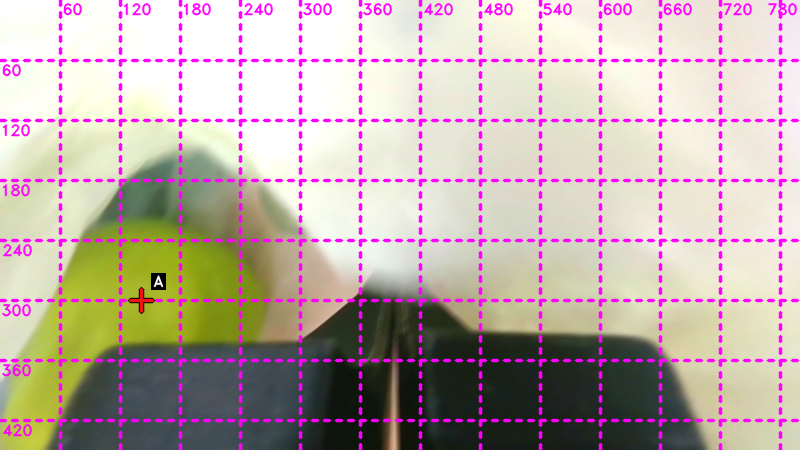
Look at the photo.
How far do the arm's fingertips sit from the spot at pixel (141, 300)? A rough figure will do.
4in away.
